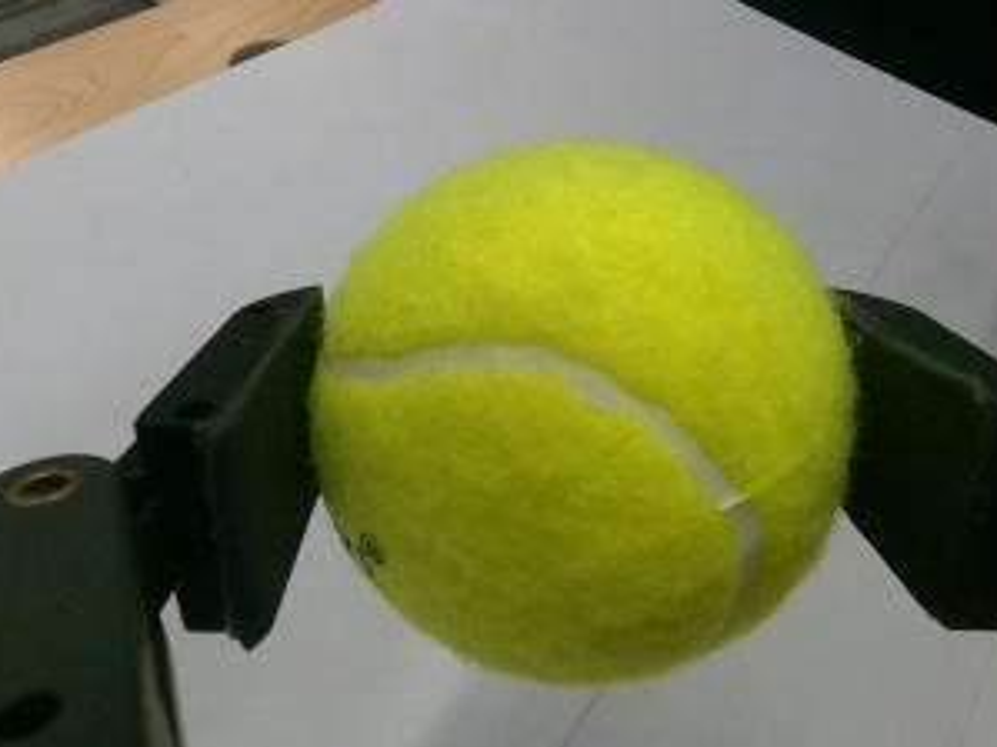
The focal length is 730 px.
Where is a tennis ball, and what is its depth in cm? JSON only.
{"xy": [585, 375], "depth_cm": 7.5}
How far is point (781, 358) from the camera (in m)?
0.08
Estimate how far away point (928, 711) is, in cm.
21.3
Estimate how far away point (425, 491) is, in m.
0.08
